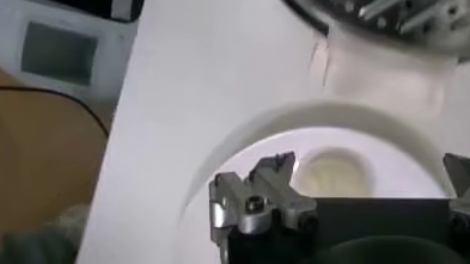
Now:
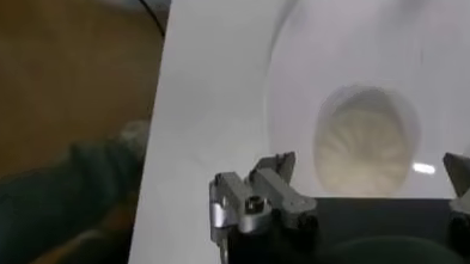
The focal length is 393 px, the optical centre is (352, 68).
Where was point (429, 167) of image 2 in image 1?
out of view
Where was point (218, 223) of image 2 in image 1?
on the gripper
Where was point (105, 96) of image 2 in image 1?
[48, 179]
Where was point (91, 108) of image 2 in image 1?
[31, 191]
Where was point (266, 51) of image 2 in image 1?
[176, 217]
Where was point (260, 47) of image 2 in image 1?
[171, 213]
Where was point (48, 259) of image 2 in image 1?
out of view
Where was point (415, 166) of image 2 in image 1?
out of view
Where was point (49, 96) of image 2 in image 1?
out of view
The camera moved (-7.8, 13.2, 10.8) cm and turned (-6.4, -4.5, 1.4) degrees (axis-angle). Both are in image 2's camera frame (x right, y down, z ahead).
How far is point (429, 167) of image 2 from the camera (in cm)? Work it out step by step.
In image 1: out of view, so can't triangulate
Depth ≈ 34.2 cm
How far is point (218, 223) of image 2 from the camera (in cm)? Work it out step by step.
In image 1: it moves with the camera, so can't triangulate
Depth ≈ 16.0 cm
